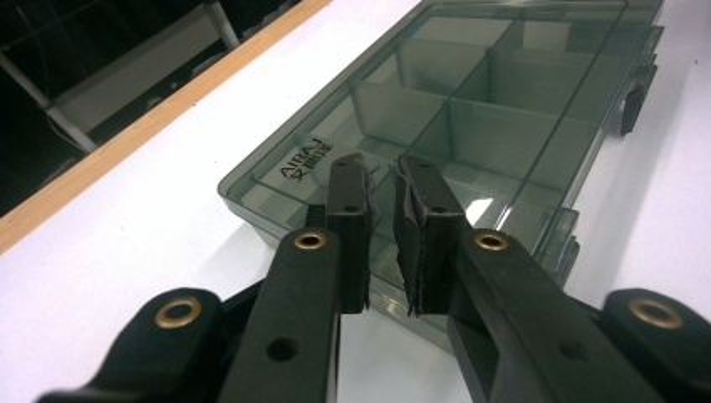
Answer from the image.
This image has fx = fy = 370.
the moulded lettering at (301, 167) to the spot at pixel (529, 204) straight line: 9.5cm
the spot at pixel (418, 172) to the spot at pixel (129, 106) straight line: 174.0cm
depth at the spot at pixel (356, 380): 14.1cm
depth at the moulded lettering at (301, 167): 16.4cm
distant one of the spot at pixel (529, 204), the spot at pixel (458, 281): The spot at pixel (529, 204)
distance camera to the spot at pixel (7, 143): 118.8cm
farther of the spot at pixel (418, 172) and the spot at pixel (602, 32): The spot at pixel (602, 32)
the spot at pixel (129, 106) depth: 150.4cm
